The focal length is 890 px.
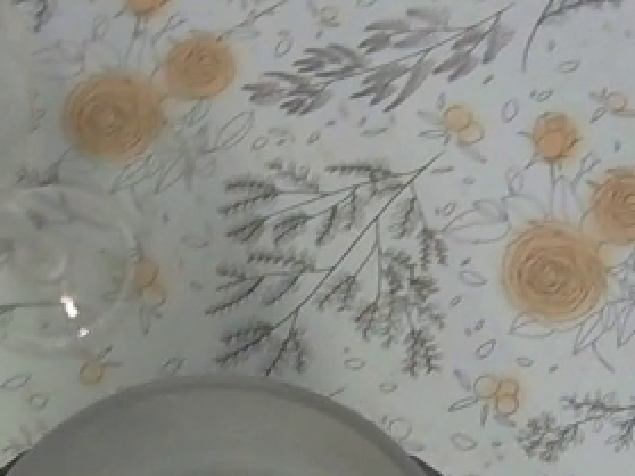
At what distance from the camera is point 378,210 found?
0.356 meters

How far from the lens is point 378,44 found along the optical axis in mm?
378

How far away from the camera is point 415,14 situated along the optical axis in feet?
1.260

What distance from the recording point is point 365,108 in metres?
0.369

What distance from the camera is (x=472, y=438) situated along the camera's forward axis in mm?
331

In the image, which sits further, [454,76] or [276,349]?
[454,76]

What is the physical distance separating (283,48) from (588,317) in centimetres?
16.0

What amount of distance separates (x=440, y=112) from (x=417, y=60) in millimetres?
24

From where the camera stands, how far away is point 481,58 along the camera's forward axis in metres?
0.380

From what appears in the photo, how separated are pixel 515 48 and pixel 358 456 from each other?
0.309 meters

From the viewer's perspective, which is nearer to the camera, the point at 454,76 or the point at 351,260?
the point at 351,260

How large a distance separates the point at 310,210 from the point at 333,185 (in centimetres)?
1.4

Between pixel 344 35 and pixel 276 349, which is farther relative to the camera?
pixel 344 35

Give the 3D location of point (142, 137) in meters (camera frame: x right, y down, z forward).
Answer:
(-0.070, -0.039, 0.357)

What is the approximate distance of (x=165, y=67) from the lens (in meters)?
0.367

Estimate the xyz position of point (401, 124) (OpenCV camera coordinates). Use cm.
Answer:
(3.2, -4.4, 36.8)

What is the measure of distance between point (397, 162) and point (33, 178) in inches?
5.64

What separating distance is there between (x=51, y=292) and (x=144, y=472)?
0.249 m

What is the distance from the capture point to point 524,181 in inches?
14.38

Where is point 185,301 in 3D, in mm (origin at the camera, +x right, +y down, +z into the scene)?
(-51, 24, 338)

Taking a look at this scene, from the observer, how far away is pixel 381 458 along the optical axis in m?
0.099
